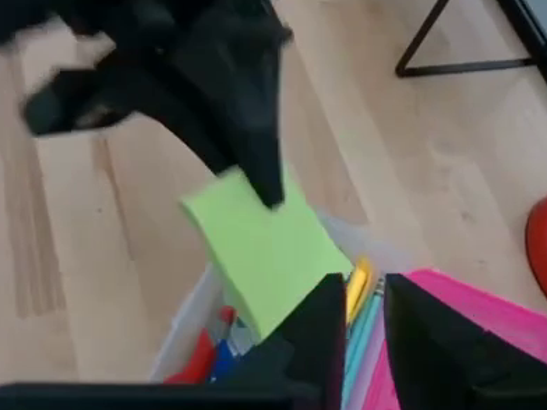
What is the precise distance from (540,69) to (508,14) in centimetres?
8.6

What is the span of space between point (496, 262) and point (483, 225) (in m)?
0.038

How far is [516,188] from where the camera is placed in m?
0.448

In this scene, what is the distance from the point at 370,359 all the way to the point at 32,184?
0.270 m

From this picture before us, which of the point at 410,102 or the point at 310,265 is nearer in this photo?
the point at 310,265

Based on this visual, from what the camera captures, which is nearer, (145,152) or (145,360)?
(145,360)

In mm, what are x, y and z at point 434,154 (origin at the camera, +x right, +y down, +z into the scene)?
(162, -51, 440)

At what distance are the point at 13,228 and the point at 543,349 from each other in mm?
395

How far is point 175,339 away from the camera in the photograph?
0.303 m

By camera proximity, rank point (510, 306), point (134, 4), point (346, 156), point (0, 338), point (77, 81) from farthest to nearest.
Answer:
point (346, 156), point (510, 306), point (0, 338), point (77, 81), point (134, 4)

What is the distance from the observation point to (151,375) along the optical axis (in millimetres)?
289

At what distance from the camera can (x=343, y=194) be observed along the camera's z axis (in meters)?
0.396

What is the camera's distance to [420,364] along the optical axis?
0.075 m

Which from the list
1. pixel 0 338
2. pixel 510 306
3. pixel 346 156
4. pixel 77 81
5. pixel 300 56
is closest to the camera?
pixel 77 81

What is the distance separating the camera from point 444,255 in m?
0.394

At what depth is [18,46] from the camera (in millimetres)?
379

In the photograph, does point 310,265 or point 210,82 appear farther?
point 310,265

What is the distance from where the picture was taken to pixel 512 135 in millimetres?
478

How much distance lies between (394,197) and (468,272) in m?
0.095

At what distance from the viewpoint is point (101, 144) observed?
362 mm

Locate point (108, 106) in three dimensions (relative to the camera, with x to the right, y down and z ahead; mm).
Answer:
(-77, -46, 221)

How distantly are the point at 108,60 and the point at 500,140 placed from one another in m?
0.413

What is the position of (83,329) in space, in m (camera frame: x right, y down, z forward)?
(-0.123, 0.082, 0.307)
